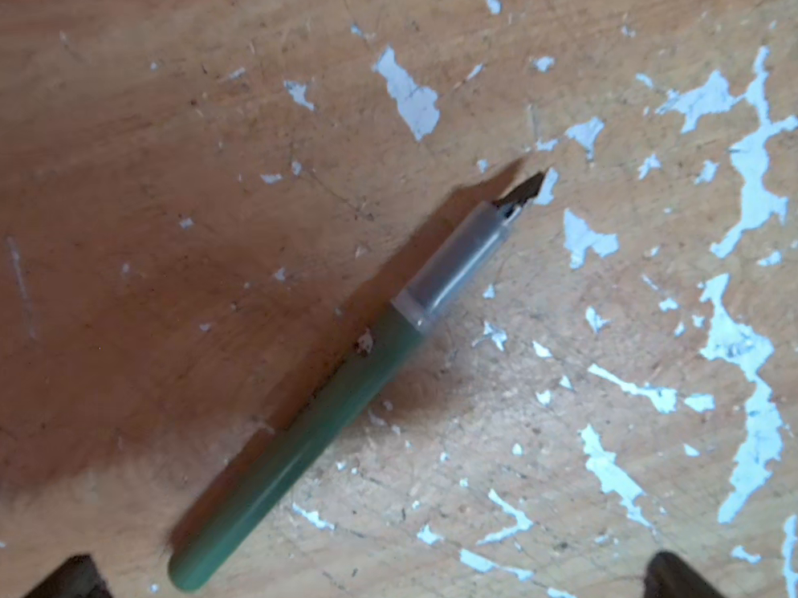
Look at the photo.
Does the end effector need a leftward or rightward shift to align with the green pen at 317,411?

left

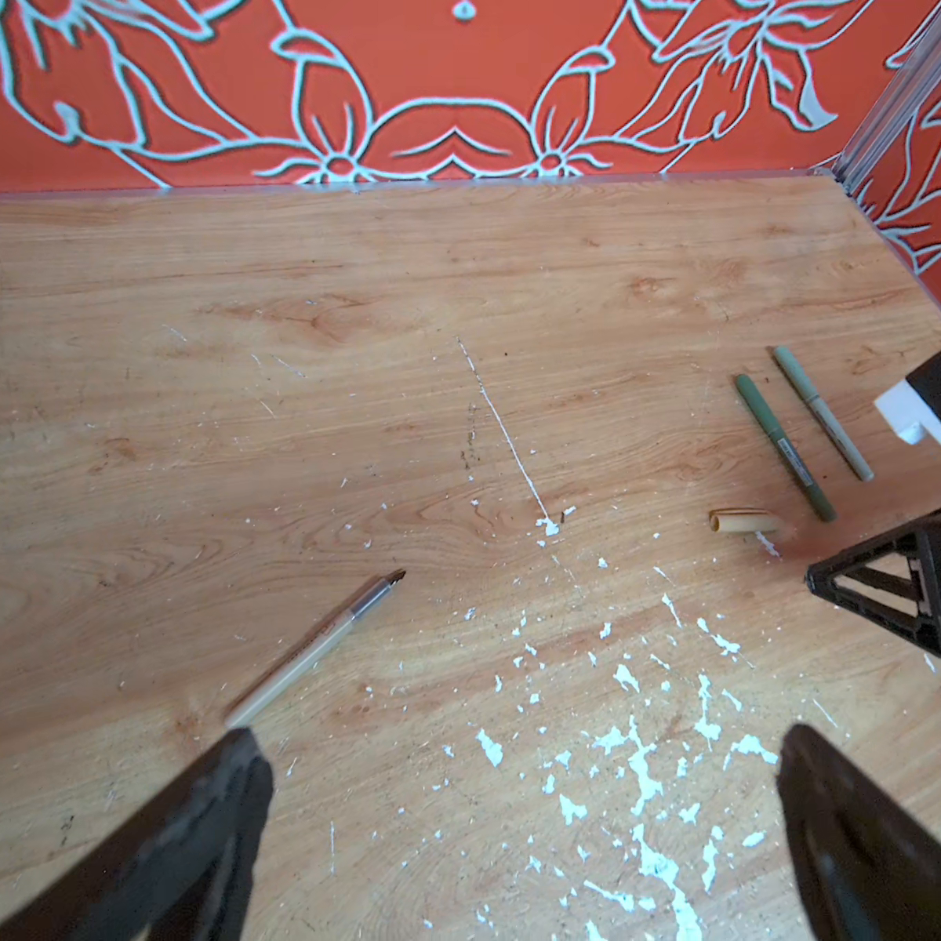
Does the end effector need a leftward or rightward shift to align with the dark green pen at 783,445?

right

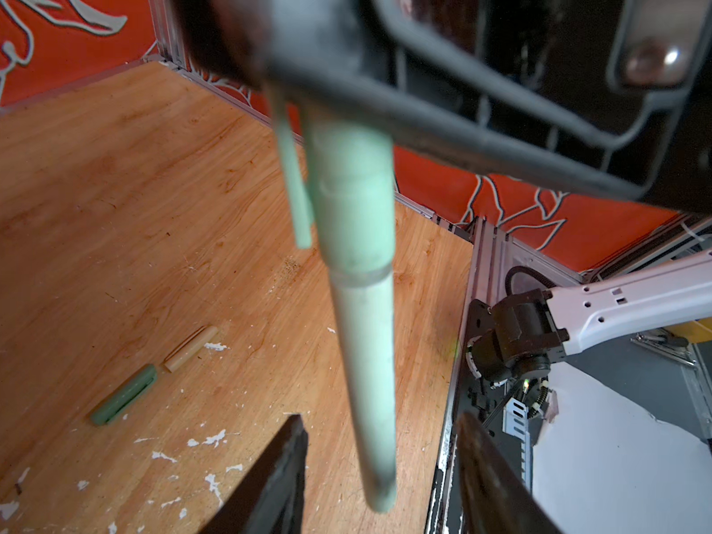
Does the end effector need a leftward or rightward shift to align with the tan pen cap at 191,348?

left

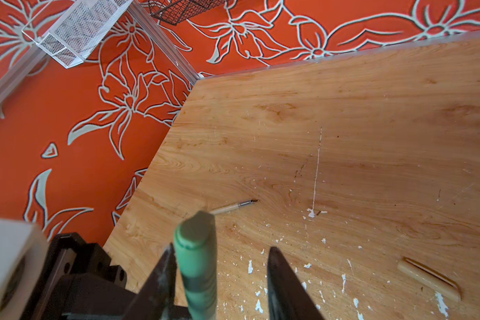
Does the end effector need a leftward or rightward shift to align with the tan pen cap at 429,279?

right

